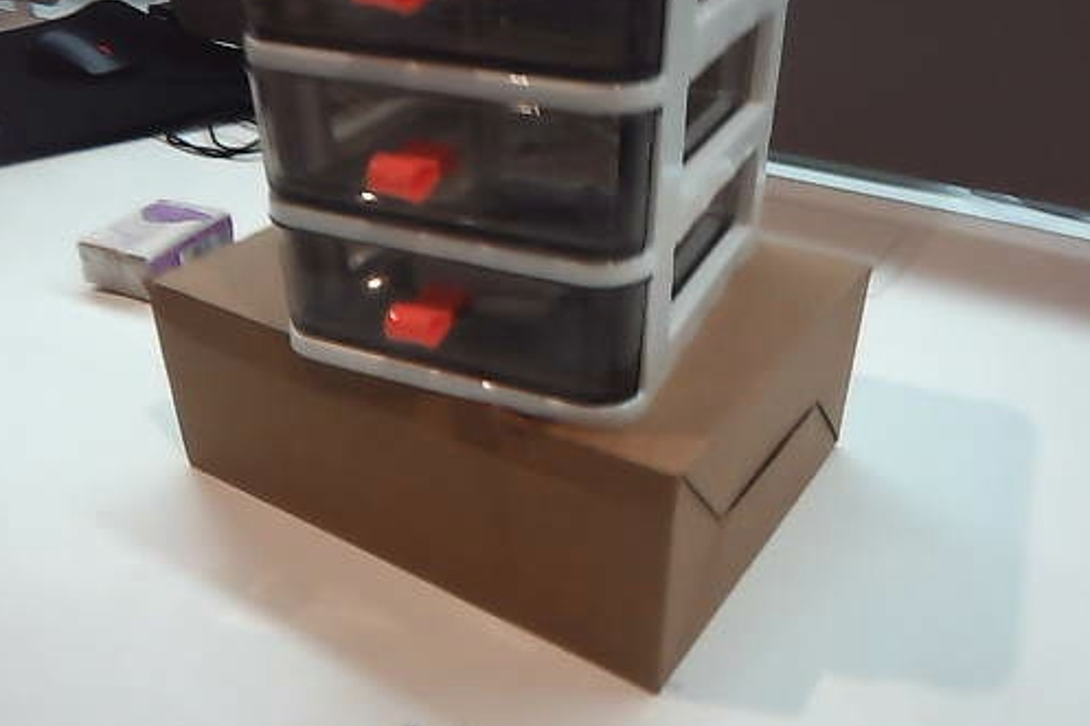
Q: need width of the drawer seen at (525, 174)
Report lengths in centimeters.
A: Around 3.8 centimeters across.
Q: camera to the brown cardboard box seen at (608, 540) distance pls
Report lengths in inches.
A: About 12.2 inches.
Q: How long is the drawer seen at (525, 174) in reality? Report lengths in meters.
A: About 0.115 meters.
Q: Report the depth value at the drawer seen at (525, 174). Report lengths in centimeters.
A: 27.2 centimeters from the camera.
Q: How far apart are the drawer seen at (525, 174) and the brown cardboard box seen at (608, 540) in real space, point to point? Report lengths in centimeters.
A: They're about 11.6 centimeters apart.
